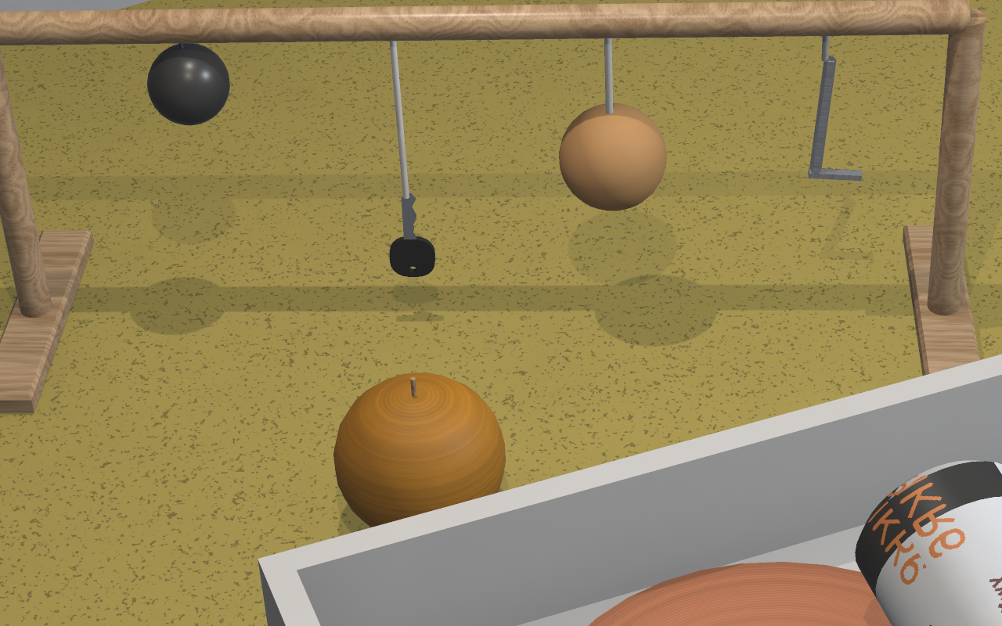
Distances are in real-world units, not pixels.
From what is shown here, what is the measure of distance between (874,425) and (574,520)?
0.154 m

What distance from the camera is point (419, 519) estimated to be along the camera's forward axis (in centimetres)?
103.9

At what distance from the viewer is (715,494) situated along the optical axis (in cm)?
108.1

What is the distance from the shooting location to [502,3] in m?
1.576

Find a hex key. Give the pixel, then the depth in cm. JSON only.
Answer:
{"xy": [822, 131], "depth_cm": 119.0}

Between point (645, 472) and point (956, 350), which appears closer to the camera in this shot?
point (645, 472)

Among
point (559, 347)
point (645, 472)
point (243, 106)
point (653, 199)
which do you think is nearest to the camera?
point (645, 472)

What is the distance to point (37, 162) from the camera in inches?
56.67

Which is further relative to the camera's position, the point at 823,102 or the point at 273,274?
the point at 273,274

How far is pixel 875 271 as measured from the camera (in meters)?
1.304

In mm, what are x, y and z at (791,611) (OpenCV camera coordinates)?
(135, 139, 1068)

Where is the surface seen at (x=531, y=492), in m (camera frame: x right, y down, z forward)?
(0.014, 0.082, 1.050)

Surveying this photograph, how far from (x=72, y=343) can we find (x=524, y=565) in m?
0.349

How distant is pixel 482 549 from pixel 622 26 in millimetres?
282

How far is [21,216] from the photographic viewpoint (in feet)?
4.089

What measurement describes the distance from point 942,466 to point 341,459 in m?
0.294

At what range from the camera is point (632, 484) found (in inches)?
41.68

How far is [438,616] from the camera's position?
1.062 m
